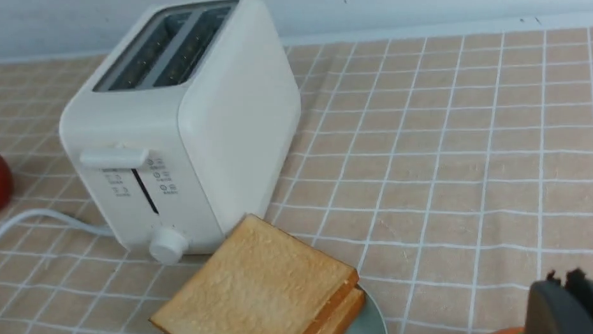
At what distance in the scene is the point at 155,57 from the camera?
21.14 inches

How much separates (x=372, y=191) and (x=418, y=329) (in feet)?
0.550

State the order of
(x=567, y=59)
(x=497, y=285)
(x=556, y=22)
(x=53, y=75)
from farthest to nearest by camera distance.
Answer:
(x=53, y=75) > (x=556, y=22) > (x=567, y=59) > (x=497, y=285)

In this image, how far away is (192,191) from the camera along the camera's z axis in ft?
1.551

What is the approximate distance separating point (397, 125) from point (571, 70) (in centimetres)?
19.9

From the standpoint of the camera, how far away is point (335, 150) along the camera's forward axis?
63.1 centimetres

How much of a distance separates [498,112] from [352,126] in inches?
6.35

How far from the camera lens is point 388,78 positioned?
714 mm

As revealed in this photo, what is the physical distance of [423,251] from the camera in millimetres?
486

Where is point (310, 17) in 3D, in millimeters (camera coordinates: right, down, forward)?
(22, -221, 863)

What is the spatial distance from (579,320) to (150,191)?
16.78 inches

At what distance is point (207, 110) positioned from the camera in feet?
1.498

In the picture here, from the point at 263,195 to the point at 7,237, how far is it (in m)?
0.324

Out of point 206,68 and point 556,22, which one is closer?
point 206,68

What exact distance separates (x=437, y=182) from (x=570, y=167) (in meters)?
0.119

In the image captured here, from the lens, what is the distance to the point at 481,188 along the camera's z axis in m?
0.524

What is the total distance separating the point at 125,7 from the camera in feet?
3.192

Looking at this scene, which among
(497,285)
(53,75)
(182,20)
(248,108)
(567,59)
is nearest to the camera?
(497,285)

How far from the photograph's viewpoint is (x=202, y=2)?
58.6cm

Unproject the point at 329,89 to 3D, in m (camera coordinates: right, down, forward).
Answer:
(0.042, -0.098, 0.733)

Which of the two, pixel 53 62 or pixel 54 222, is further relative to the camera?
pixel 53 62

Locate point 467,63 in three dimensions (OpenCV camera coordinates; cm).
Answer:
(20.6, -12.5, 69.1)

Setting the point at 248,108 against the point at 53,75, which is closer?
the point at 248,108
